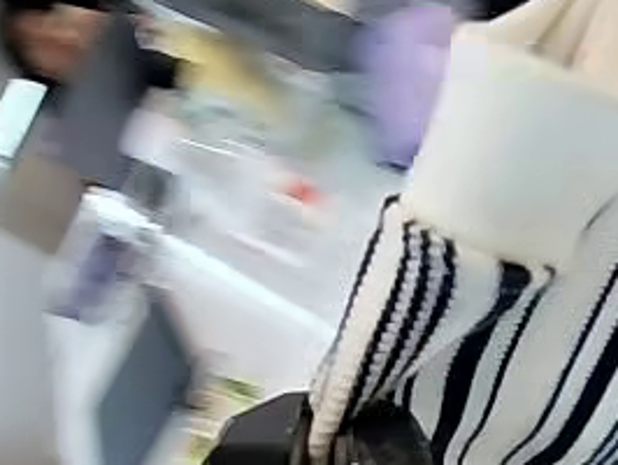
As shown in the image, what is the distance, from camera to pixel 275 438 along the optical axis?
7.3 centimetres

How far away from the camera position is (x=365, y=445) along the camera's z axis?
71 millimetres

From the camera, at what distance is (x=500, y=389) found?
10.6cm

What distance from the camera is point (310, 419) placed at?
0.251ft

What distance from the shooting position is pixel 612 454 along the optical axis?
0.11 m

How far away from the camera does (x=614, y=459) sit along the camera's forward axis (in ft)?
0.36

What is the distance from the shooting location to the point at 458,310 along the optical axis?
0.08 metres

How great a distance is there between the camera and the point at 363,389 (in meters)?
0.07

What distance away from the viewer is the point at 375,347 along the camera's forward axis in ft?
0.24
